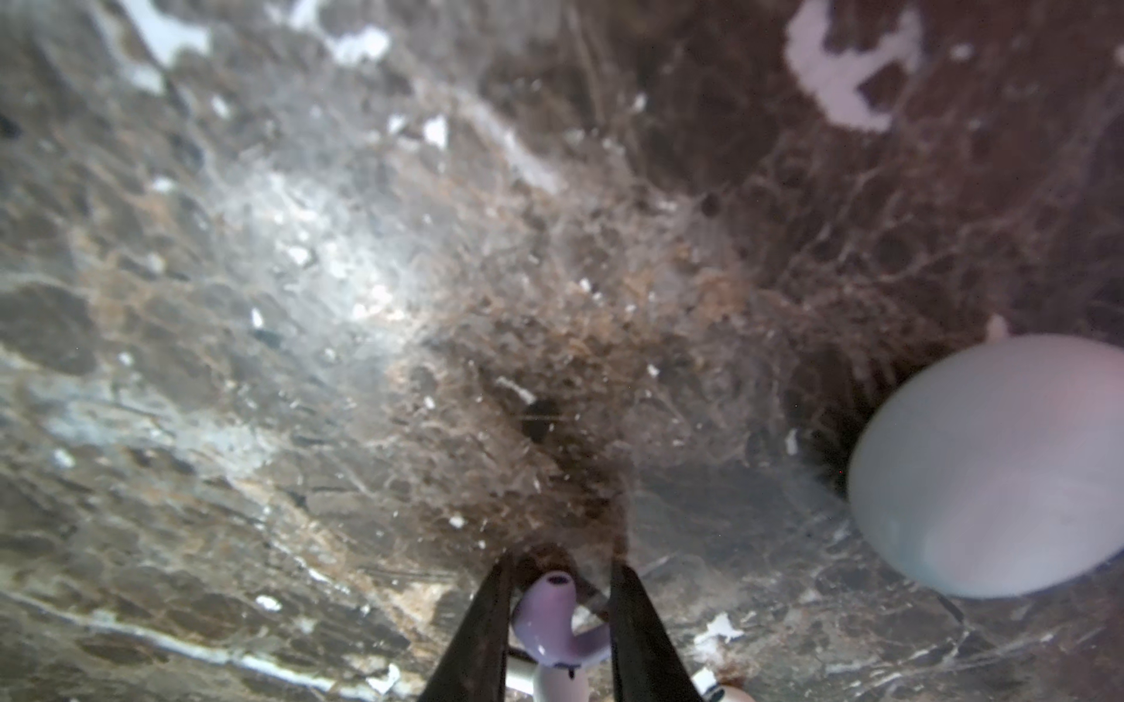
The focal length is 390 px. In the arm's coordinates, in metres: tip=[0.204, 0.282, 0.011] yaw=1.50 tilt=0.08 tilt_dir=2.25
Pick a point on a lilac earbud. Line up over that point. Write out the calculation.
Lilac earbud: at (551, 612)
Going straight down, the gripper lands at: (559, 585)
Error right in the picture ≈ -0.002 m
Error up in the picture ≈ -0.003 m
Picture right, in the arm's axes = (cos(yaw), sin(yaw)) = (cos(1.50), sin(1.50)) = (0.071, 0.997)
Picture up, in the arm's axes = (-sin(yaw), cos(yaw)) = (-0.997, 0.071)
Move = error right × picture right + error up × picture up = -0.002 × (0.071, 0.997) + (-0.003) × (-0.997, 0.071) = (0.003, -0.002) m
Goal = tip + move = (0.204, 0.282) + (0.003, -0.002) = (0.207, 0.280) m
Length of the move = √(0.003² + (-0.002)²) = 0.004 m
Lined up already (within 0.02 m)? 0.004 < 0.02, so yes
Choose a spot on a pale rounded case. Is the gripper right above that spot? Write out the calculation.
Pale rounded case: at (996, 469)
Going straight down, the gripper lands at: (559, 585)
Error right in the picture ≈ 0.069 m
Error up in the picture ≈ 0.044 m
Picture right, in the arm's axes = (cos(yaw), sin(yaw)) = (cos(1.50), sin(1.50)) = (0.071, 0.997)
Picture up, in the arm's axes = (-sin(yaw), cos(yaw)) = (-0.997, 0.071)
Move = error right × picture right + error up × picture up = 0.069 × (0.071, 0.997) + 0.044 × (-0.997, 0.071) = (-0.039, 0.072) m
Goal = tip + move = (0.204, 0.282) + (-0.039, 0.072) = (0.165, 0.354) m
Length of the move = √((-0.039)² + 0.072²) = 0.082 m
Lined up (within 0.02 m)? 0.082 ≥ 0.02, so no
